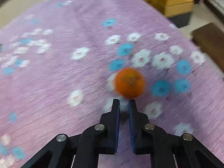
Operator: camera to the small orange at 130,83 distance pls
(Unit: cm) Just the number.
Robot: 12.1
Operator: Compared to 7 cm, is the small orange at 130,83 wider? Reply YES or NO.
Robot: NO
